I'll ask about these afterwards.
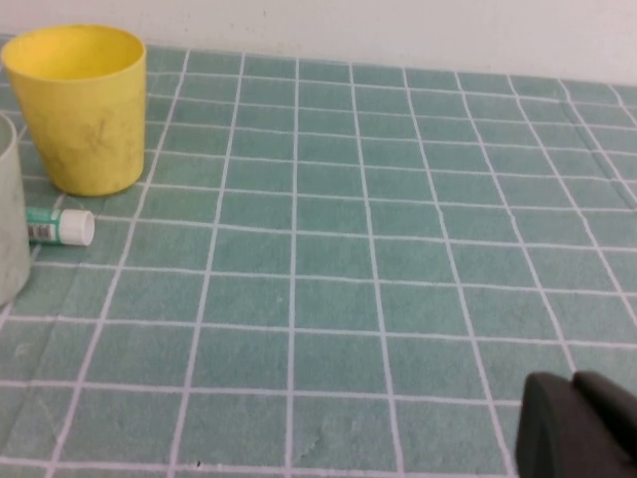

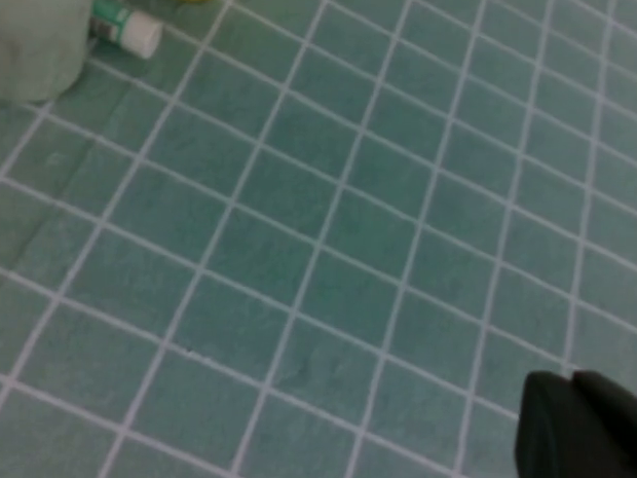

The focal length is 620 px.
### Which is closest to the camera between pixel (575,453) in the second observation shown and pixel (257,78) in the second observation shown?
pixel (575,453) in the second observation shown

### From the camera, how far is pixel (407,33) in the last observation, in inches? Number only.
15

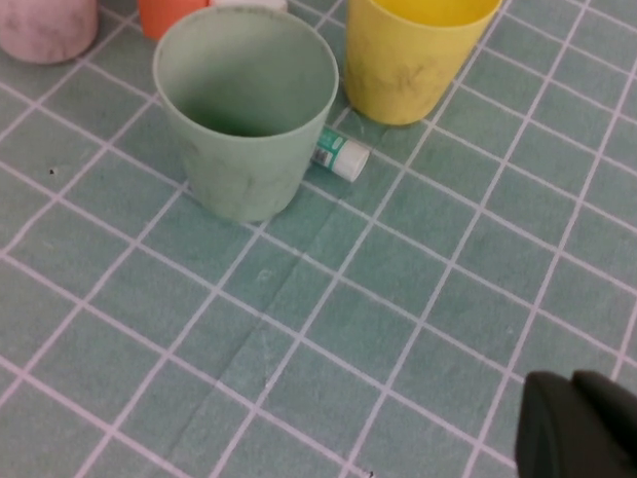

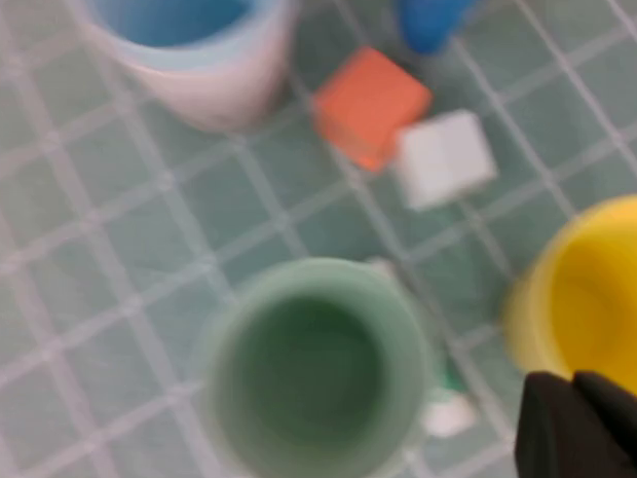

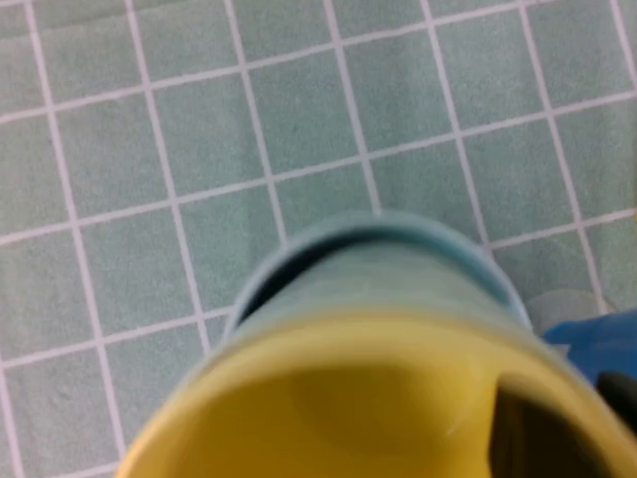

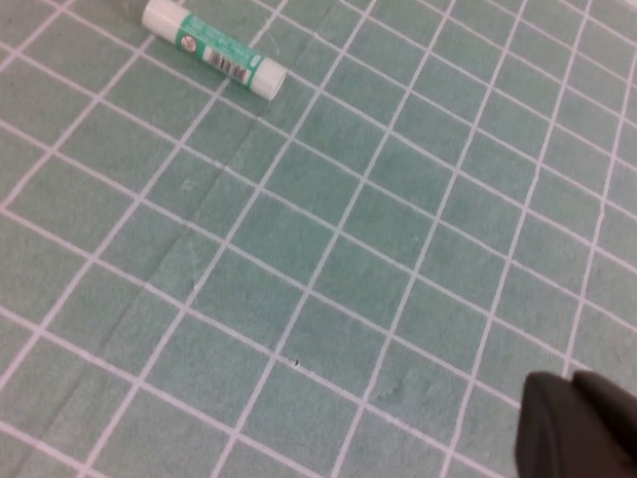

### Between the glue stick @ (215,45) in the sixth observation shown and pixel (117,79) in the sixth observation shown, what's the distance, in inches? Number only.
2

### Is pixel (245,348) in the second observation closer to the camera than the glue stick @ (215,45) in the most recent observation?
Yes

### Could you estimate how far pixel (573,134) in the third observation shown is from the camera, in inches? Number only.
15

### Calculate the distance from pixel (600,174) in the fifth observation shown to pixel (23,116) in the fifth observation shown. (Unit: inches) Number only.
10

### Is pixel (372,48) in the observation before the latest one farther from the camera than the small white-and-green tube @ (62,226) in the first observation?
No

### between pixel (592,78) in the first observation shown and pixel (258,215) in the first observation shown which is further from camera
pixel (592,78) in the first observation shown

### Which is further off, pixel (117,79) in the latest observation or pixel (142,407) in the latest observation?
pixel (117,79) in the latest observation

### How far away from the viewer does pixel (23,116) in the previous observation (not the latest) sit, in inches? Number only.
10

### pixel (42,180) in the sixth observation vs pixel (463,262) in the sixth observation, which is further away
pixel (463,262) in the sixth observation

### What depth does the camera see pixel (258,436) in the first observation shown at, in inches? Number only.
10

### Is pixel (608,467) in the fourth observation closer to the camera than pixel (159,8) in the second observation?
Yes

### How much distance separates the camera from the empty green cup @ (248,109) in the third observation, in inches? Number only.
13

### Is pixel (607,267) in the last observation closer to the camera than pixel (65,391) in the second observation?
No

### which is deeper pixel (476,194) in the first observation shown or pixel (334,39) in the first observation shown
pixel (334,39) in the first observation shown

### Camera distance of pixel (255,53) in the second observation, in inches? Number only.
14

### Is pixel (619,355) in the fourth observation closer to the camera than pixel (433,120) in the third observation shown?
Yes

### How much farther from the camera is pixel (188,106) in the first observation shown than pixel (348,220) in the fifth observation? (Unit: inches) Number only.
8

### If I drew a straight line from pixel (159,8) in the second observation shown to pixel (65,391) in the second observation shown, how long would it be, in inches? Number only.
8

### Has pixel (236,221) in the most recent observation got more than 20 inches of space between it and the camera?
No

